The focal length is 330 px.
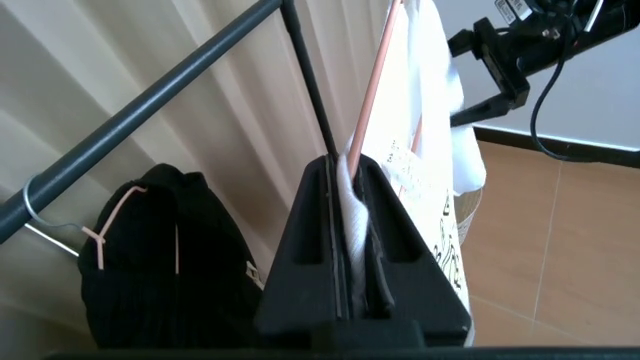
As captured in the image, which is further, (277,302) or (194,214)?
(194,214)

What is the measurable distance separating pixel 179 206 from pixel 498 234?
129.7 centimetres

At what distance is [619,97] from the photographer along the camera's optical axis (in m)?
1.179

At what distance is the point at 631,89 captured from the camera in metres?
1.141

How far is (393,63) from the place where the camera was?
15.3 centimetres

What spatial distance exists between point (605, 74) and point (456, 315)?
1.524 m

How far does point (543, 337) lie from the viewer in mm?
1070

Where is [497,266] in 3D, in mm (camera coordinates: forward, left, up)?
(1248, -705, -329)

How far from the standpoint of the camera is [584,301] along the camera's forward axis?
3.630 ft

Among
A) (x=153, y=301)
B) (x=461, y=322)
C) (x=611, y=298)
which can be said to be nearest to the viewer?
(x=461, y=322)

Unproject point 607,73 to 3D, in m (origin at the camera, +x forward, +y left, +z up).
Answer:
(1.133, -1.037, 0.389)

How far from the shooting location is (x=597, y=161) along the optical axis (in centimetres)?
140.6

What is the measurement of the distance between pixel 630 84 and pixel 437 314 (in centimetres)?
156.5

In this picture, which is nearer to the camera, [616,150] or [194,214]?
[194,214]

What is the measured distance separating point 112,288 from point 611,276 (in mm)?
1512

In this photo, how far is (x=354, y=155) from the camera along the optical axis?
120 millimetres

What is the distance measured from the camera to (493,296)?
3.894 ft

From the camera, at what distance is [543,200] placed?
1.365 m

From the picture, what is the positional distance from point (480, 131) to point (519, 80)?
1.432 metres

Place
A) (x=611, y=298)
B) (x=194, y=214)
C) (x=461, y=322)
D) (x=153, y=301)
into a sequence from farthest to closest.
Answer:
(x=611, y=298) → (x=194, y=214) → (x=153, y=301) → (x=461, y=322)

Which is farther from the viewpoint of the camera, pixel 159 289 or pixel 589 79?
pixel 589 79

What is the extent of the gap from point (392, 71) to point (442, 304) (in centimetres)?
11.2

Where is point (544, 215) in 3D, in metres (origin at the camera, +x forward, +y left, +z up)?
(1.325, -0.946, -0.138)
